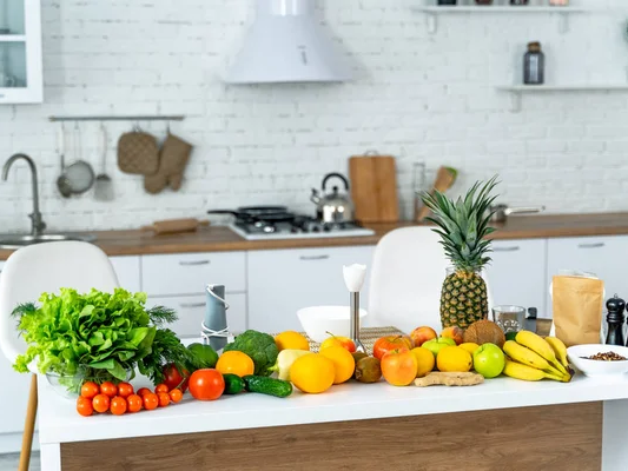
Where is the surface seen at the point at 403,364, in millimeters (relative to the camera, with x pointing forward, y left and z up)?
(2593, -222, -320)

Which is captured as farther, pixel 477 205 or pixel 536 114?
pixel 536 114

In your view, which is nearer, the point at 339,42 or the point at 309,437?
the point at 309,437

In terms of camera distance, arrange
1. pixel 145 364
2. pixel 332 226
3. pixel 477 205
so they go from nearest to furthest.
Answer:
pixel 145 364 < pixel 477 205 < pixel 332 226

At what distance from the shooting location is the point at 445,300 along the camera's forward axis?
9.95 ft

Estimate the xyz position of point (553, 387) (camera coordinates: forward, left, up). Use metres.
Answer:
(2.63, -0.60, -0.38)

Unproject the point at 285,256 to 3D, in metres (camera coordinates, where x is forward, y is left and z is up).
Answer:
(4.93, 0.13, -0.10)

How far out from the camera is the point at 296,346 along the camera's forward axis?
2.79 metres

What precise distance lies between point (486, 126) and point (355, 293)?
119 inches

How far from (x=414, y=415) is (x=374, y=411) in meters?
0.16

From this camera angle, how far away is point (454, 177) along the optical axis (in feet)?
18.5

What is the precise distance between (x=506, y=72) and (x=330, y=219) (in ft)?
4.44

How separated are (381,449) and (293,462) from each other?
230 millimetres

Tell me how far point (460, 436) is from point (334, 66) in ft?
9.08

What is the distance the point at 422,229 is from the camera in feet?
13.9

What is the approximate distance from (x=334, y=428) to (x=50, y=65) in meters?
3.25

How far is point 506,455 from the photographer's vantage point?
276cm

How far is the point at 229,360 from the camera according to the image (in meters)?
2.61

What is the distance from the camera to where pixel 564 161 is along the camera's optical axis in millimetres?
5891

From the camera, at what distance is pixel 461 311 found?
3000 mm

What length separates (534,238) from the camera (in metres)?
5.20

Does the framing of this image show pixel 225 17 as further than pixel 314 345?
Yes

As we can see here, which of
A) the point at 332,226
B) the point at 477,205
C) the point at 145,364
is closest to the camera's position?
the point at 145,364
